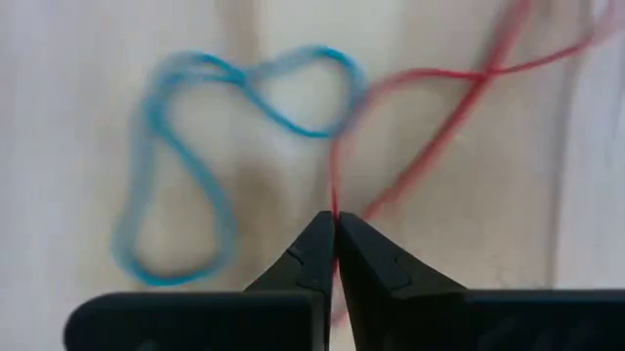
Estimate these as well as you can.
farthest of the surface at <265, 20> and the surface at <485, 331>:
surface at <265, 20>
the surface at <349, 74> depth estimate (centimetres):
10.6
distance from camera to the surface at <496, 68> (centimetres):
10.1
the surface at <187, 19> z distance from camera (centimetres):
10.8
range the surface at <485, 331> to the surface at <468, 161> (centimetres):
8.1
